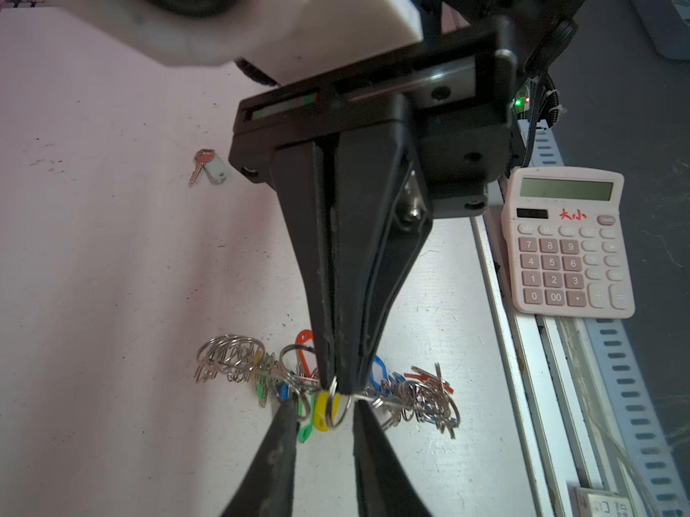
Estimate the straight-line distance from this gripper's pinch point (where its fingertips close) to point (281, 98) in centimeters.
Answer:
11.1

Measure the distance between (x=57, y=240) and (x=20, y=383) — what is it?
0.147 meters

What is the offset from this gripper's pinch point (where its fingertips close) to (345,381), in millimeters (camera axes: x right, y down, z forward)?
(7, -10, 3)

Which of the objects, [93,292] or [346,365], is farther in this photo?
[93,292]

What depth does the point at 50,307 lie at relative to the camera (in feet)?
0.962

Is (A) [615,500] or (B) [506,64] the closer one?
(B) [506,64]

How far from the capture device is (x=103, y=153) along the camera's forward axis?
0.361 m

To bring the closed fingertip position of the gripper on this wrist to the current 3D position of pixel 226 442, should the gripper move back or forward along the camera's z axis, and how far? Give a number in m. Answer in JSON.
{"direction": "forward", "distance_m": 0.169}

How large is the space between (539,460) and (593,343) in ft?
0.408

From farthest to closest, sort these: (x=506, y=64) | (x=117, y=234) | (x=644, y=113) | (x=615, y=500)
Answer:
(x=644, y=113)
(x=117, y=234)
(x=615, y=500)
(x=506, y=64)

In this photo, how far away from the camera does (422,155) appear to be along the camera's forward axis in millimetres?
111

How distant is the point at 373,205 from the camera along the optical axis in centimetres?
9.2

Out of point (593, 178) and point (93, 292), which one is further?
point (593, 178)

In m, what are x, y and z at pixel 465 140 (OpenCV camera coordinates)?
(0.041, -0.038, 0.101)

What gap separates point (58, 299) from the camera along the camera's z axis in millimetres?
297

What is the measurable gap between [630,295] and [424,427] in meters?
0.247

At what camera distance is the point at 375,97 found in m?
0.093

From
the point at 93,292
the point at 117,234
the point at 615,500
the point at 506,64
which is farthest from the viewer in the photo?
the point at 117,234

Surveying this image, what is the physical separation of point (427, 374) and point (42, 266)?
1.442 feet

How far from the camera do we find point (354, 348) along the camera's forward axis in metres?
0.097

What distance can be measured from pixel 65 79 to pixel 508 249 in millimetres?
647

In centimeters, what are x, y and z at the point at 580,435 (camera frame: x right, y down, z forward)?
(21.8, 15.4, 29.0)

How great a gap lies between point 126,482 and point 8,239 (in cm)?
30.0

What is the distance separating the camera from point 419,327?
12.33 inches

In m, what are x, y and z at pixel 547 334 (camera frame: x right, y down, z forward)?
(0.211, 0.075, 0.323)

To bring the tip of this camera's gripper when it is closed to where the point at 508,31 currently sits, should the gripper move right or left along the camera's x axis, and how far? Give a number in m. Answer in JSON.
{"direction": "right", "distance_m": 0.054}

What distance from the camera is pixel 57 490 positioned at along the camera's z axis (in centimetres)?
24.3
